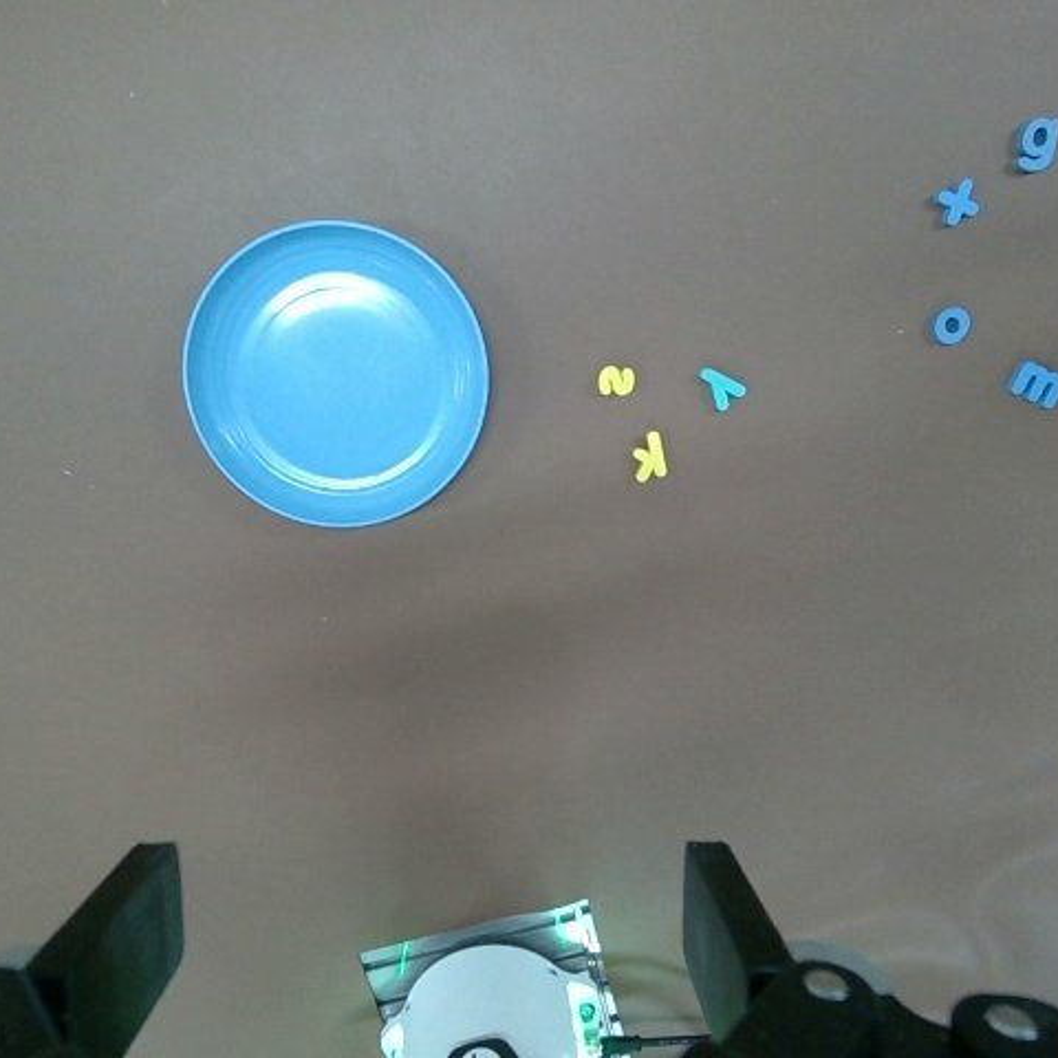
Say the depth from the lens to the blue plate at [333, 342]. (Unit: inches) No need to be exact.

22 in.

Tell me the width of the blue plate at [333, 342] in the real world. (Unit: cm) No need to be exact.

20 cm.

